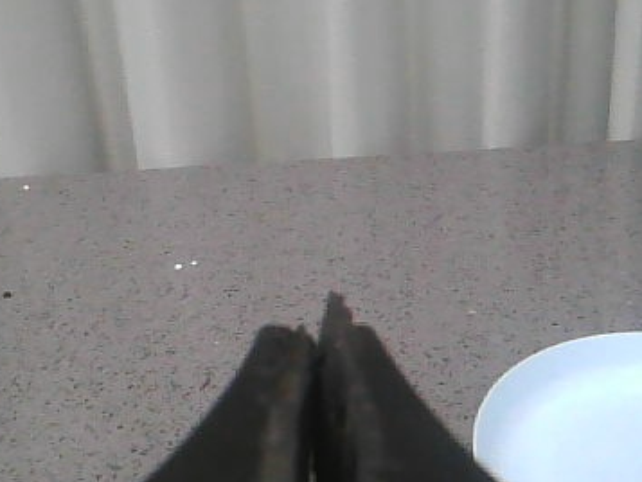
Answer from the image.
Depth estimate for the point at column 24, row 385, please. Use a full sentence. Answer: From where the picture was taken, the point at column 24, row 385 is about 509 mm away.
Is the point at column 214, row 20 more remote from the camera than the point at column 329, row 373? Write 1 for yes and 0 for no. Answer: 1
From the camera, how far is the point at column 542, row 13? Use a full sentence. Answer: Relative to the camera, the point at column 542, row 13 sits at a depth of 721 mm.
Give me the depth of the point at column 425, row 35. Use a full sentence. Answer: The photo places the point at column 425, row 35 at a depth of 742 mm.
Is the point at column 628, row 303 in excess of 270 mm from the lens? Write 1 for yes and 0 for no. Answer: 1
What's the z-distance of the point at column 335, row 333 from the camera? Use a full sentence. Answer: The z-distance from the camera to the point at column 335, row 333 is 116 mm.
